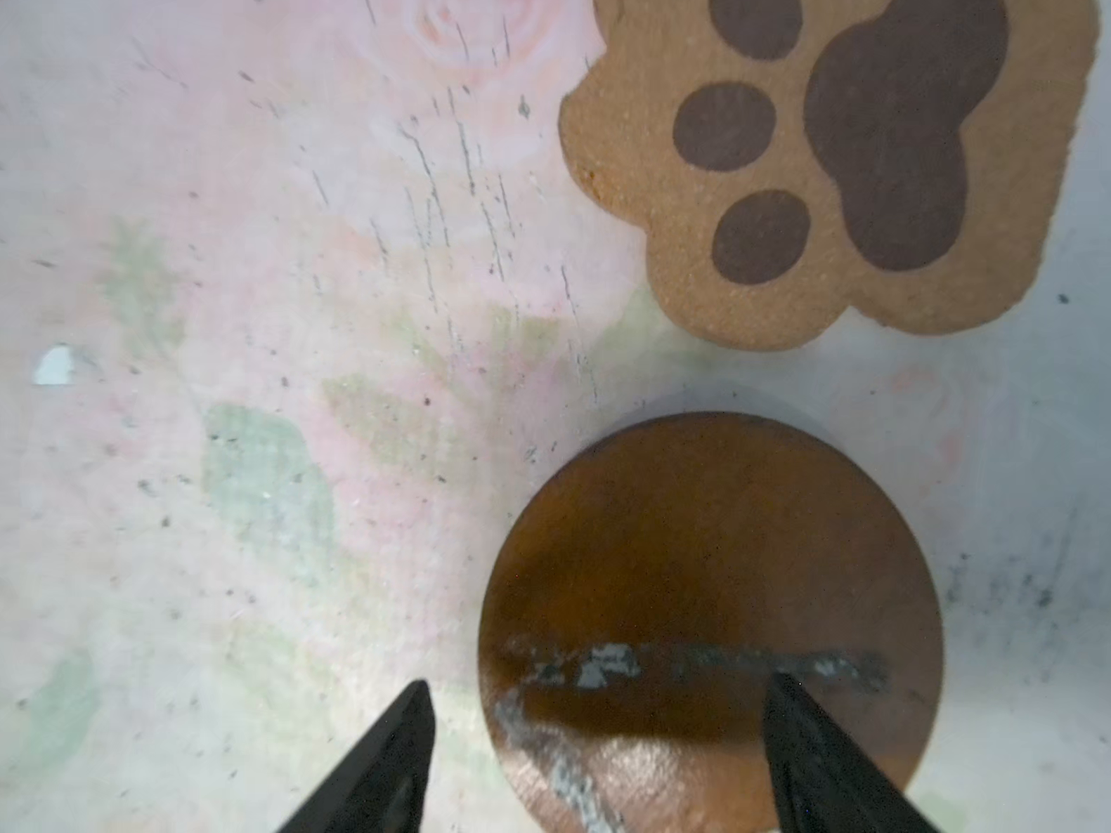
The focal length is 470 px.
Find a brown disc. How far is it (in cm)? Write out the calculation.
Pixel: (710, 556)
Endpoints: (481, 622), (940, 622)
Size in pixels = 940 - 481 = 459 px
Physical size ≈ 10.5 cm
Distance from the camera = focal length × physical size / size in pixels = 470 × 10.5 / 459 = 10.8 cm
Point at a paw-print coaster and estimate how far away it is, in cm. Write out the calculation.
Pixel: (828, 140)
Endpoints: (571, 169), (1063, 169)
Size in pixels = 1063 - 571 = 492 px
Physical size ≈ 12.0 cm
Distance from the camera = focal length × physical size / size in pixels = 470 × 12.0 / 492 = 11.5 cm
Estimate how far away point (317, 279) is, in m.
0.124
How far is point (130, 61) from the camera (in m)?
0.125
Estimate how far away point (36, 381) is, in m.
0.127
